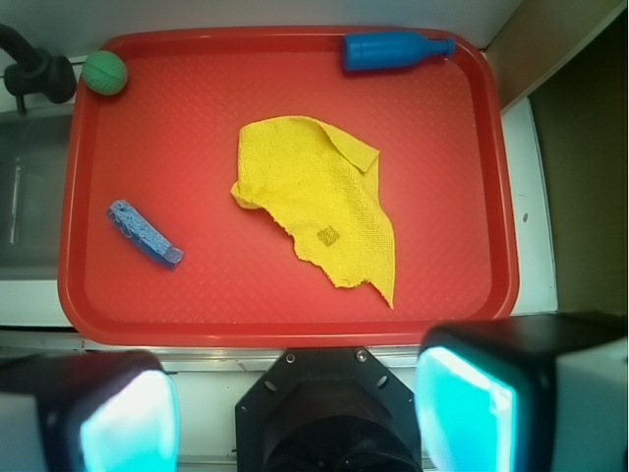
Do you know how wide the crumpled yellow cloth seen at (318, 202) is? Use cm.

~11.5 cm

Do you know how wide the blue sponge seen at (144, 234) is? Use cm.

~2.1 cm

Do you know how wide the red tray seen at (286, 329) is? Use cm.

~40.4 cm

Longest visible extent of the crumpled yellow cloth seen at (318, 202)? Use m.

~0.170 m

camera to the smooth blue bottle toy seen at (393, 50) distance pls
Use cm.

~29.4 cm

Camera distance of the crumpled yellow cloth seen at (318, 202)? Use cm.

~28.4 cm

